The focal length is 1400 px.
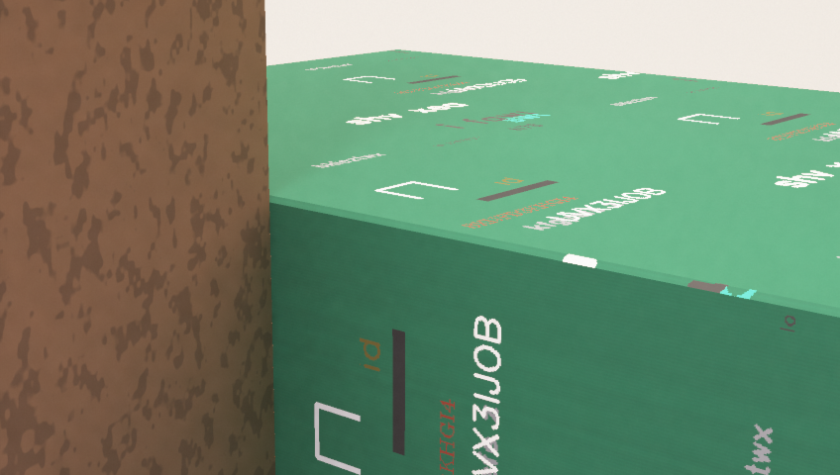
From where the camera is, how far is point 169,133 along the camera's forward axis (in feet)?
0.556

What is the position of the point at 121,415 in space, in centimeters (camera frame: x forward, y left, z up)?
(16.4, 3.5, -2.1)

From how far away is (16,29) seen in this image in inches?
5.44

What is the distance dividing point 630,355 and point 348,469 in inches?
2.08

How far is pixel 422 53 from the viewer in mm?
375

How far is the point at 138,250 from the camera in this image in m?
0.165

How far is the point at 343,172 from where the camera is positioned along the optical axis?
0.709 feet

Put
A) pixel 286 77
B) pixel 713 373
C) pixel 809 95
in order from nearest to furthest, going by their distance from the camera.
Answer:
pixel 713 373
pixel 809 95
pixel 286 77

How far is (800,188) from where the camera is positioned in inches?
8.11

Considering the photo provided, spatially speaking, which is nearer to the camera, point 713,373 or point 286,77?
point 713,373

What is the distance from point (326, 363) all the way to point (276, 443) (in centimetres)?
1.8

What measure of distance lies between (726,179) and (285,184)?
0.067 metres

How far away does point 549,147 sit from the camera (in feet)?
0.781

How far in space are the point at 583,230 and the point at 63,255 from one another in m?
0.067

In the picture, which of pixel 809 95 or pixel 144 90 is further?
pixel 809 95

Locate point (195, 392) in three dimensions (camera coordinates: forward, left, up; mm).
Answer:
(182, 29, -20)

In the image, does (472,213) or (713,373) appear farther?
(472,213)

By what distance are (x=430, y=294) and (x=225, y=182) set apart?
0.031m

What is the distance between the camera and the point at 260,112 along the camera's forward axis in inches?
7.61

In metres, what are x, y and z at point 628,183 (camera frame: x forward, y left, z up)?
(0.209, -0.031, 0.008)

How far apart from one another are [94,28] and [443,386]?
0.216 feet

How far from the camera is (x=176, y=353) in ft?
0.577

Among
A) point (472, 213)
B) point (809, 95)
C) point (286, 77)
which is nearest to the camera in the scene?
point (472, 213)
